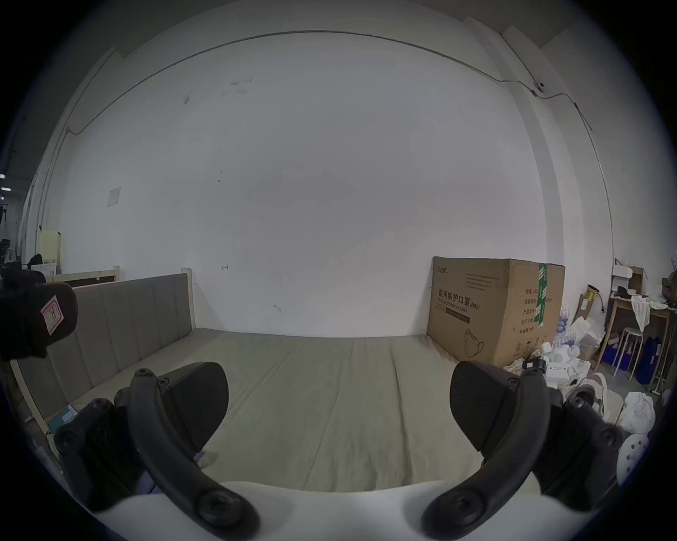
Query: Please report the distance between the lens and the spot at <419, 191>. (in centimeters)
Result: 110.7 centimeters
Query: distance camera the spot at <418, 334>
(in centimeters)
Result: 117.1 centimeters
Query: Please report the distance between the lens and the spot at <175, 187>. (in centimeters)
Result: 100.4 centimeters
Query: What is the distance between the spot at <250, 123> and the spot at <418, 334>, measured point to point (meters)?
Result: 1.775 meters
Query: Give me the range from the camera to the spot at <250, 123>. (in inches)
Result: 39.9 inches
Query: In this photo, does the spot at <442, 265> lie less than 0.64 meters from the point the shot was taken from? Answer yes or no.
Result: no
